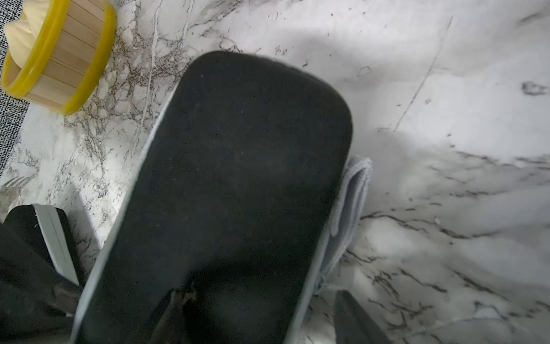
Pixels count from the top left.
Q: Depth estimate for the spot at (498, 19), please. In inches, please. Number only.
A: 4.2
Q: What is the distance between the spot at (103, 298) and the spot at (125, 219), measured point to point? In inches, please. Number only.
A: 1.1
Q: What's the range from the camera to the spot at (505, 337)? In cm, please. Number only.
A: 9.1
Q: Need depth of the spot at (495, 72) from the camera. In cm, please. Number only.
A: 10.5
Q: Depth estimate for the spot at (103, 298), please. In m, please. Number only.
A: 0.093
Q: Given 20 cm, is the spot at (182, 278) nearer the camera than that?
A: yep
